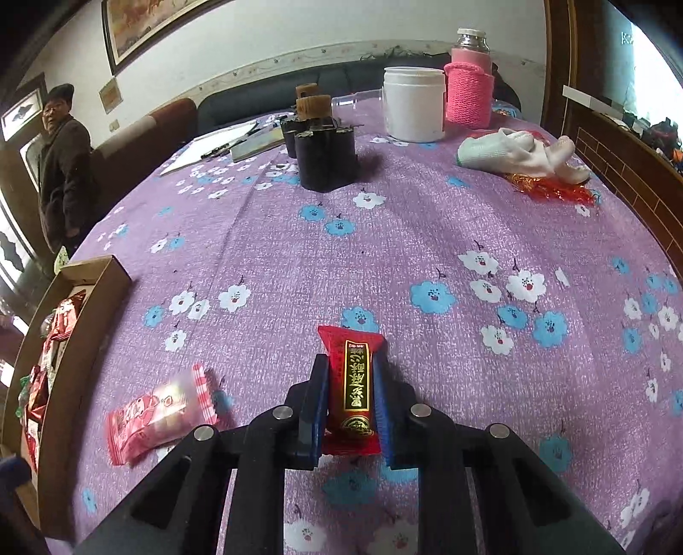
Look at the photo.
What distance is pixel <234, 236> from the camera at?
Around 8.3 in.
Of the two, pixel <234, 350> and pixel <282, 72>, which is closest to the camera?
Pixel <234, 350>, I think.
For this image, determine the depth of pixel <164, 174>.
It's about 15.8 in away.
